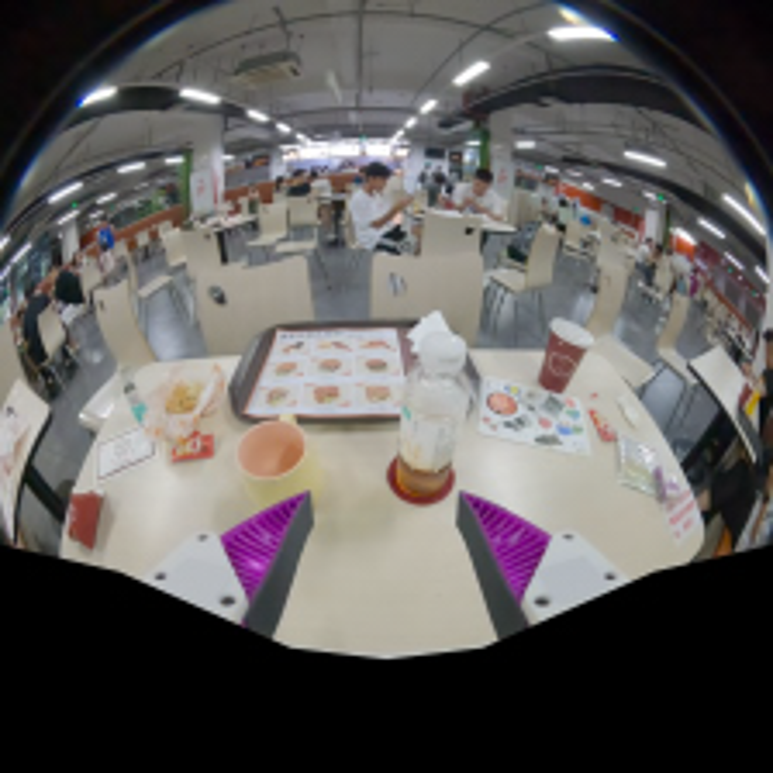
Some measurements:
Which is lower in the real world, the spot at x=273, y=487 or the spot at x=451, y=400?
The spot at x=273, y=487
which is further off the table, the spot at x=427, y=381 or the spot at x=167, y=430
The spot at x=427, y=381
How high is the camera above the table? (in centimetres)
34.8 cm
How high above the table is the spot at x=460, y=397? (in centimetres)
16.1 cm
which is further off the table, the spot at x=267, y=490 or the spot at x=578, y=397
The spot at x=267, y=490
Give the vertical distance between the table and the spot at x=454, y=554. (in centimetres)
0.0 cm
